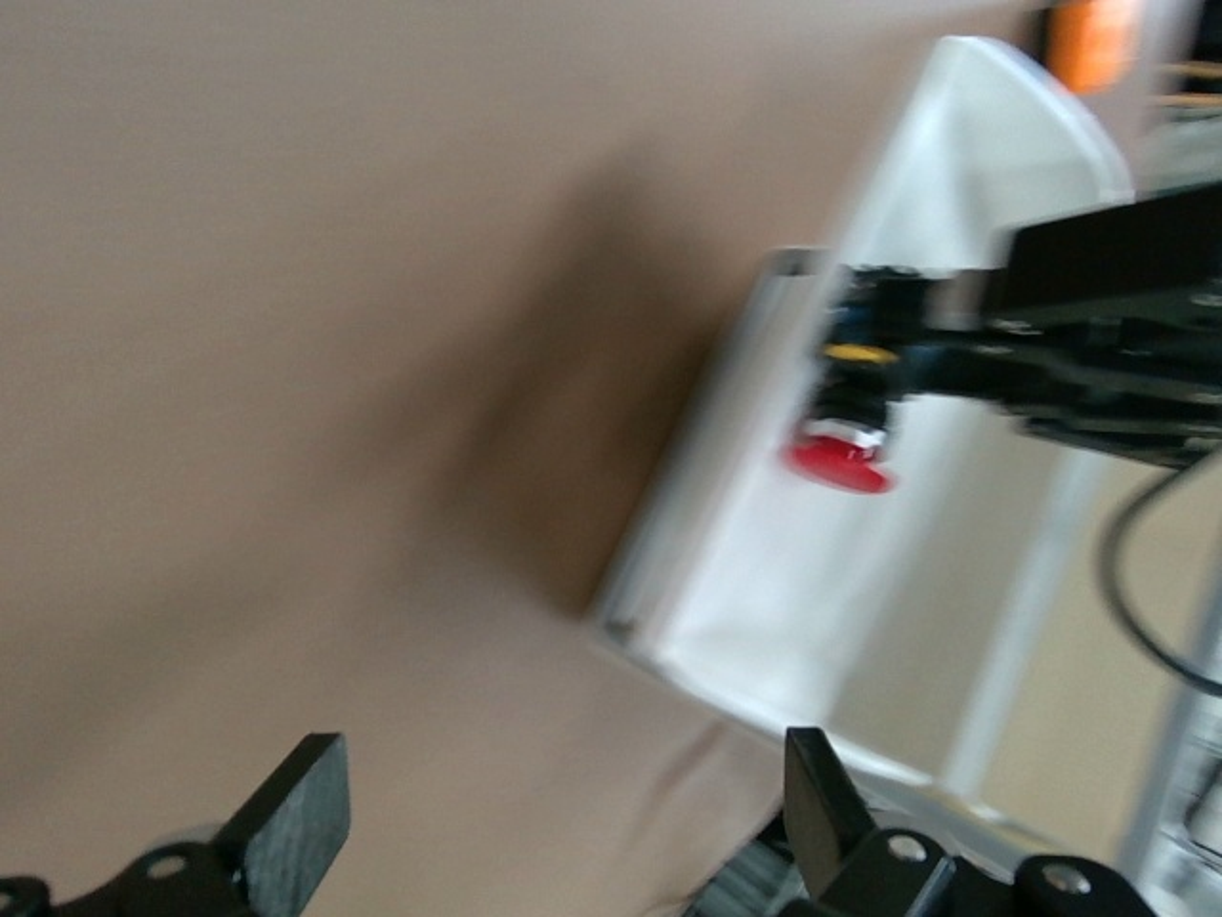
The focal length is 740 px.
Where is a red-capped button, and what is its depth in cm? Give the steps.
Location: (829, 459)
Edge pixels: (787, 449), (892, 478)
Span in the image = √((892 − 787)² + (478 − 449)²) = 109 px
Physical span ≈ 4.8 cm
Distance from the camera = focal length × physical span / span in the image = 740 × 4.8 / 109 = 32.6 cm
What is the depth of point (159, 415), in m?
0.251
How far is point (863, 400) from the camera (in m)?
0.316
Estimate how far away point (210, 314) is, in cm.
25.3
